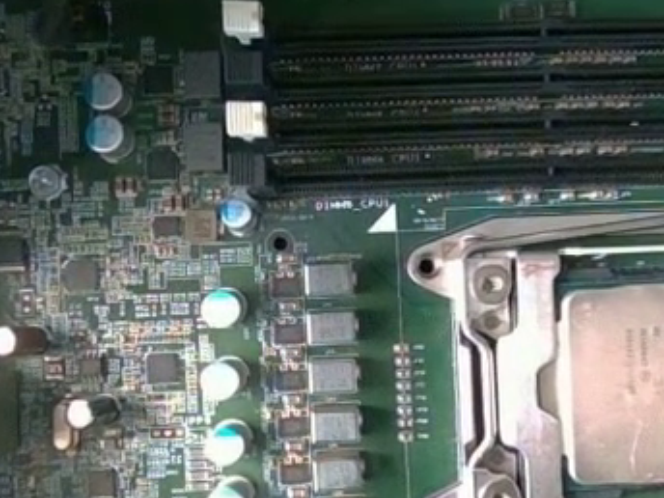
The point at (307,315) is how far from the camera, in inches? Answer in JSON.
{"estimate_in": 6.4}

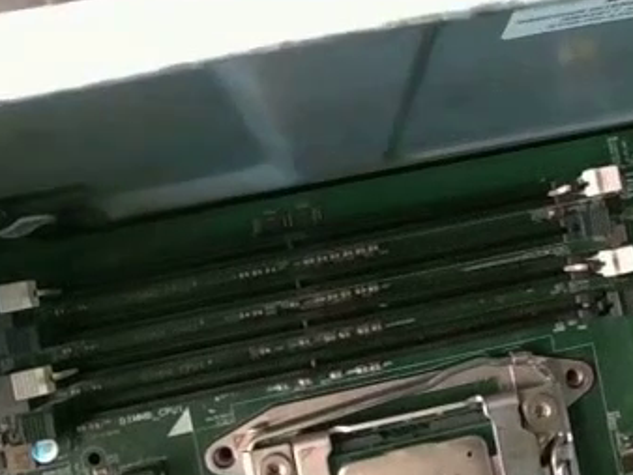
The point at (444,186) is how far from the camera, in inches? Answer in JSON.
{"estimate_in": 7.6}

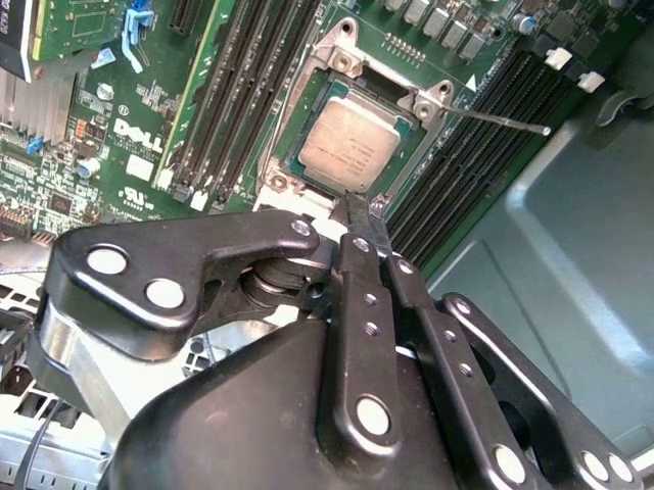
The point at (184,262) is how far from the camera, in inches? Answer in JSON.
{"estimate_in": 3.0}

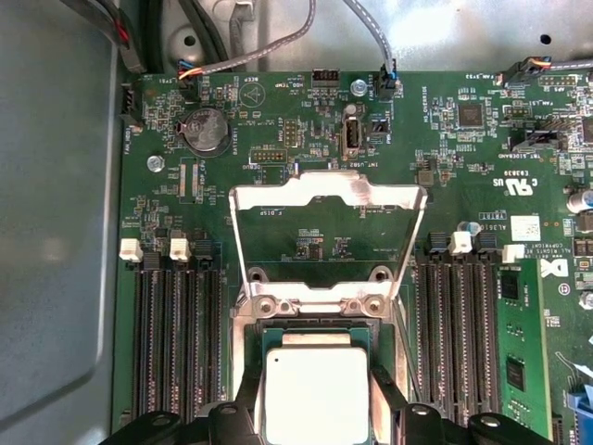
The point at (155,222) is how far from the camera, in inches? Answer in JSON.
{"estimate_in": 6.6}

